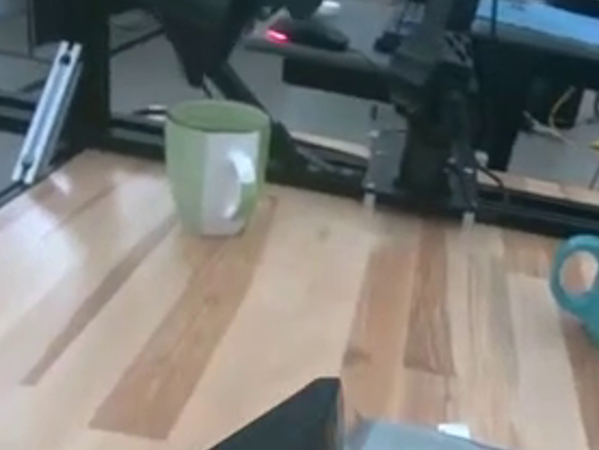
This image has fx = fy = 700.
Distance of the spot at (325, 349) from the lens?
1. 6 inches
2. 9 inches
3. 20 inches
4. 14 inches
Answer: 3
At what distance from the camera does the spot at (83, 208) appear?
1. 27 inches
2. 55 inches
Answer: 1
12 inches — is the spot at (40, 319) closer than that to the camera?
1. No
2. Yes
Answer: 1
